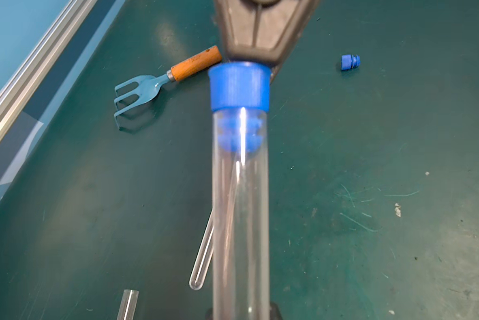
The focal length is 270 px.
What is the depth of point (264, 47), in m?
0.082
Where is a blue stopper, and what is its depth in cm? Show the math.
Position in the image: (239, 78)
Edges: (210, 86), (269, 87)
Apparent size = √((269 - 210)² + (87 - 86)²) = 59 px
True size ≈ 1.6 cm
Depth = focal length · true size / apparent size = 270 · 1.6 / 59 = 7.3 cm
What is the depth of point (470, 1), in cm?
31.6
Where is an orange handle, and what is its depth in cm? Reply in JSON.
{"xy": [201, 58], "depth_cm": 40.7}
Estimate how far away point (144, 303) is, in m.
0.272
